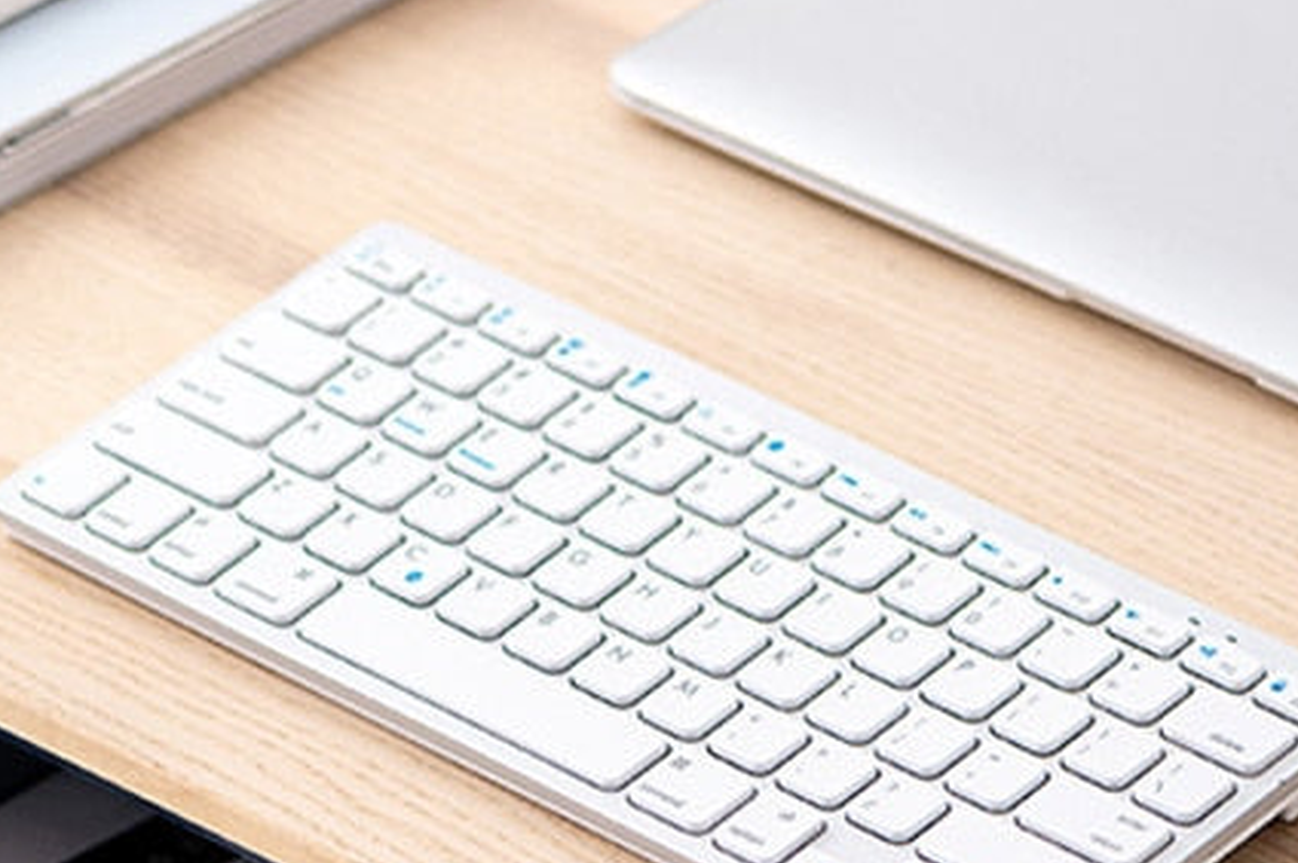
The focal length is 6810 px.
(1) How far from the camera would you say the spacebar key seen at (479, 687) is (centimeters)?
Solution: Close to 140.6 centimeters.
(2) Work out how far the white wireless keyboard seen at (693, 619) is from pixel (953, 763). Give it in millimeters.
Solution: Approximately 70 millimeters.
